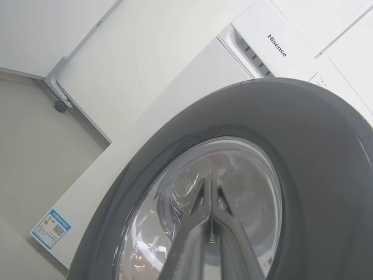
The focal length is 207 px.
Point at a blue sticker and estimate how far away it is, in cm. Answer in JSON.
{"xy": [50, 228], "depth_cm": 46.8}
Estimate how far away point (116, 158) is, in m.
0.436
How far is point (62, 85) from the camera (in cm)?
94.1
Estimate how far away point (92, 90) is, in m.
0.924
